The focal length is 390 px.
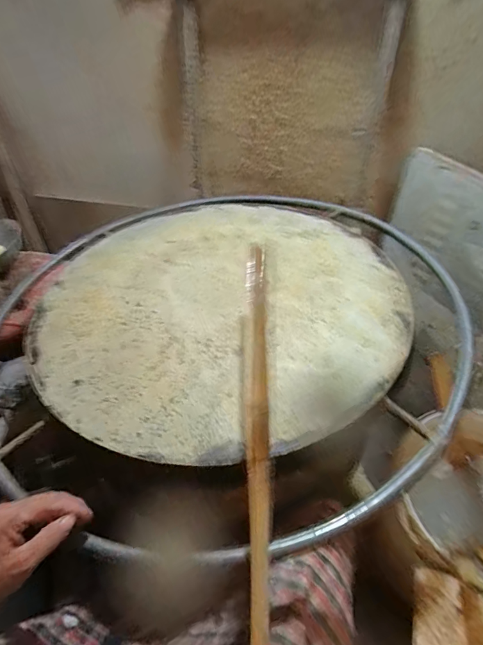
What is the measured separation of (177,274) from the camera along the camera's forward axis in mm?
737

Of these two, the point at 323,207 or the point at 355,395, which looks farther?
the point at 323,207

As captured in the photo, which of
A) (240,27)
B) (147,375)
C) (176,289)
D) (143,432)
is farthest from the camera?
(240,27)

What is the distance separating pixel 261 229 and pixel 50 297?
0.43m

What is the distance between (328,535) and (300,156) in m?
0.89

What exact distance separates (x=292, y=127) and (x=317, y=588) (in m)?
0.96

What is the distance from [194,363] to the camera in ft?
1.88

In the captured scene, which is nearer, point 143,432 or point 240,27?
point 143,432

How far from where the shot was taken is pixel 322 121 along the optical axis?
0.94 metres

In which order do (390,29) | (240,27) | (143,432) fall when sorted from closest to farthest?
(143,432), (390,29), (240,27)

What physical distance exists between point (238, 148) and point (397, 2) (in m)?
0.45

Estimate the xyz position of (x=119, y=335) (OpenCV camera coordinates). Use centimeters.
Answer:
(-19.6, 2.1, 62.1)

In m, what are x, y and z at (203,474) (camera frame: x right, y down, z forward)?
(-0.080, 0.319, 0.812)

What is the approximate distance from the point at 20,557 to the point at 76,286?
0.48m

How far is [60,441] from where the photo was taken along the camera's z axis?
742 mm

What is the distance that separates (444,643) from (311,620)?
0.18m

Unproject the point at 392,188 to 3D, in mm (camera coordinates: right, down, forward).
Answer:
(392, -348, 1005)

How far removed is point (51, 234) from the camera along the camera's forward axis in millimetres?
1416

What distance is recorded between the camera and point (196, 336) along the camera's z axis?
609 millimetres

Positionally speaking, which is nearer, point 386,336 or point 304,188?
point 386,336

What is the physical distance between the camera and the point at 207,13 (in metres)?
0.84

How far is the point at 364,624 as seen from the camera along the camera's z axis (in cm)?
87.1

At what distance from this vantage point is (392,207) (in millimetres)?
1004
